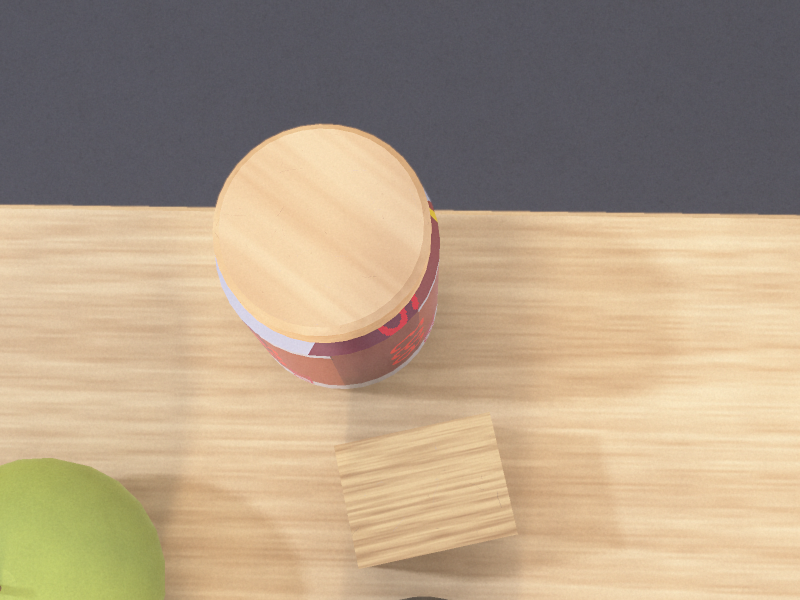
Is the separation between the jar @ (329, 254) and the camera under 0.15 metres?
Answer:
no
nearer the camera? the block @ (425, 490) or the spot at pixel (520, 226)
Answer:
the block @ (425, 490)
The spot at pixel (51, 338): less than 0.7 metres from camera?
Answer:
yes
